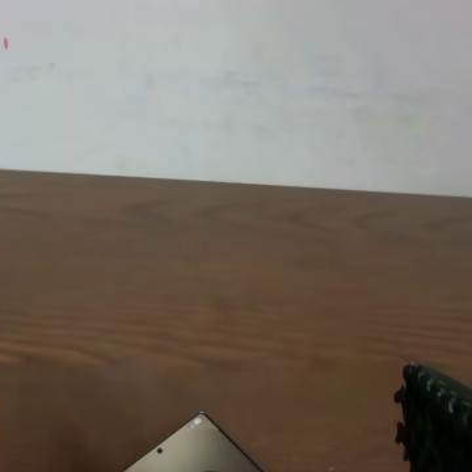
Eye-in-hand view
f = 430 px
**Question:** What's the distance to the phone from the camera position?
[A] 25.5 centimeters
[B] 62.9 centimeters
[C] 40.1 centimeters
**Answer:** A

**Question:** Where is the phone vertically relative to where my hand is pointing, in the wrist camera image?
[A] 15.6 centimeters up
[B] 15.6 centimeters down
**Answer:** B

